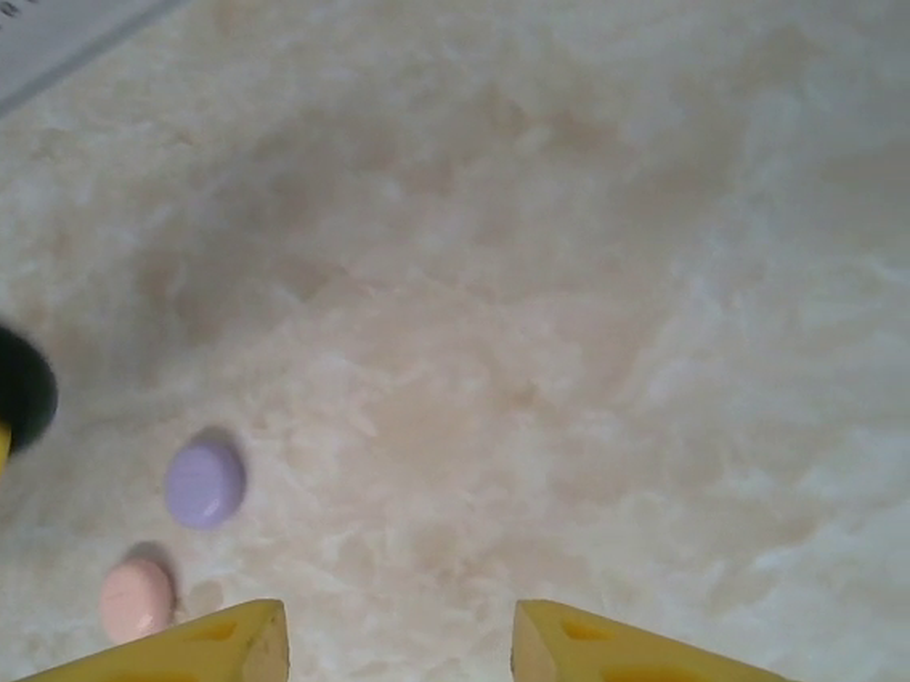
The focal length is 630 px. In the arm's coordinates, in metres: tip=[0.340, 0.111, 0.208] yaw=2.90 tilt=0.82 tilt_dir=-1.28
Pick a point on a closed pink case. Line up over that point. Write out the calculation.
Closed pink case: pixel (137, 597)
Going straight down, the gripper lands at: (619, 571)
Error right in the picture ≈ -0.262 m
Error up in the picture ≈ -0.020 m
Picture right, in the arm's axes = (cos(yaw), sin(yaw)) = (cos(2.90), sin(2.90)) = (-0.971, 0.239)
Picture up, in the arm's axes = (-sin(yaw), cos(yaw)) = (-0.239, -0.971)
Move = error right × picture right + error up × picture up = -0.262 × (-0.971, 0.239) + (-0.020) × (-0.239, -0.971) = (0.259, -0.043) m
Target = tip + move = (0.340, 0.111) + (0.259, -0.043) = (0.599, 0.068) m
Length of the move = √(0.259² + (-0.043)²) = 0.263 m
Already lined up (within 0.02 m)? 0.263 ≥ 0.02, so no
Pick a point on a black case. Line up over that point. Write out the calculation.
Black case: pixel (15, 376)
Going straight down, the gripper lands at: (619, 571)
Error right in the picture ≈ -0.104 m
Error up in the picture ≈ 0.051 m
Picture right, in the arm's axes = (cos(yaw), sin(yaw)) = (cos(2.90), sin(2.90)) = (-0.971, 0.239)
Picture up, in the arm's axes = (-sin(yaw), cos(yaw)) = (-0.239, -0.971)
Move = error right × picture right + error up × picture up = -0.104 × (-0.971, 0.239) + 0.051 × (-0.239, -0.971) = (0.089, -0.074) m
Target = tip + move = (0.340, 0.111) + (0.089, -0.074) = (0.429, 0.037) m
Length of the move = √(0.089² + (-0.074)²) = 0.116 m
Already lined up (within 0.02 m)? 0.116 ≥ 0.02, so no
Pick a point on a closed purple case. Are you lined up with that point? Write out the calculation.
Closed purple case: pixel (206, 482)
Going straight down, the gripper lands at: (619, 571)
Error right in the picture ≈ -0.211 m
Error up in the picture ≈ 0.044 m
Picture right, in the arm's axes = (cos(yaw), sin(yaw)) = (cos(2.90), sin(2.90)) = (-0.971, 0.239)
Picture up, in the arm's axes = (-sin(yaw), cos(yaw)) = (-0.239, -0.971)
Move = error right × picture right + error up × picture up = -0.211 × (-0.971, 0.239) + 0.044 × (-0.239, -0.971) = (0.194, -0.093) m
Target = tip + move = (0.340, 0.111) + (0.194, -0.093) = (0.534, 0.018) m
Length of the move = √(0.194² + (-0.093)²) = 0.215 m
Lined up (within 0.02 m)? 0.215 ≥ 0.02, so no
